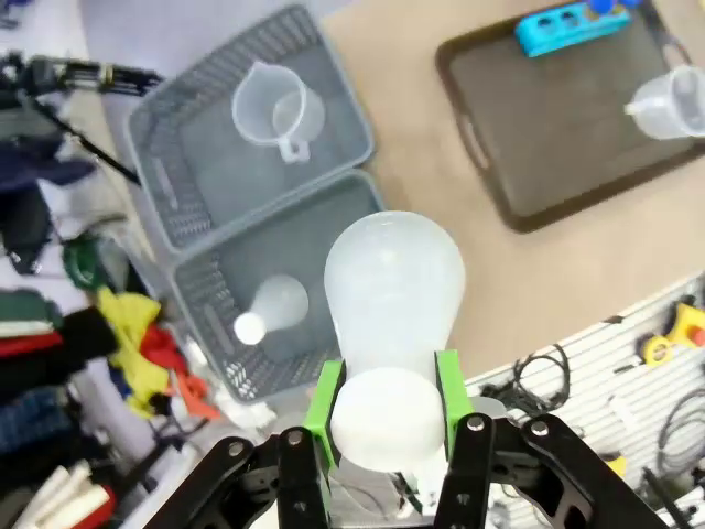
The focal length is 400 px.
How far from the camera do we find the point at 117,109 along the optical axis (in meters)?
1.557

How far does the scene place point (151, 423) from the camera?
167.9 centimetres

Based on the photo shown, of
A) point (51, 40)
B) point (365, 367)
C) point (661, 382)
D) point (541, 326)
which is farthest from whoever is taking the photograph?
point (51, 40)

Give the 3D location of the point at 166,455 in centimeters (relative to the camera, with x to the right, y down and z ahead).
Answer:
(-99.4, 97.8, 180.3)

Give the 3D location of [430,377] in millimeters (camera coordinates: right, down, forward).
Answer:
(26, 36, 133)

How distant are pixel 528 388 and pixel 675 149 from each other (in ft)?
1.718

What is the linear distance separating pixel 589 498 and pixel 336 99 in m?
0.562

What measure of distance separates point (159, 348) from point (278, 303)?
124.1 centimetres

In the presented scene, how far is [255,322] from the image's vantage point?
0.492 meters

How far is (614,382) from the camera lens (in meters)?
0.689

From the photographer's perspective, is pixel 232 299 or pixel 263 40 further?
pixel 232 299

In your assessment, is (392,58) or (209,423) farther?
(209,423)

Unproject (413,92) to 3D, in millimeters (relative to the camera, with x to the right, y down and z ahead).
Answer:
(84, -254, 525)

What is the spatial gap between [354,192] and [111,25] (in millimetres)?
1943

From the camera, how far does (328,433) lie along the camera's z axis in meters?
0.113

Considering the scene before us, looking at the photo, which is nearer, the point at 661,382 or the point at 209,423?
the point at 661,382

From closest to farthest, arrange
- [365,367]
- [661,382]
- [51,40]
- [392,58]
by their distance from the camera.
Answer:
[365,367] → [392,58] → [661,382] → [51,40]

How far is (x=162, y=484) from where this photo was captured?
1.581 metres

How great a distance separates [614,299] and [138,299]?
5.475ft

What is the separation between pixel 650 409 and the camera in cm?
68.4

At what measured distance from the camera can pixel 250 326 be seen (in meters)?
0.490

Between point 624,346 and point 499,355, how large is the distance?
0.331m

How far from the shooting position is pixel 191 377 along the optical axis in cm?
157.4
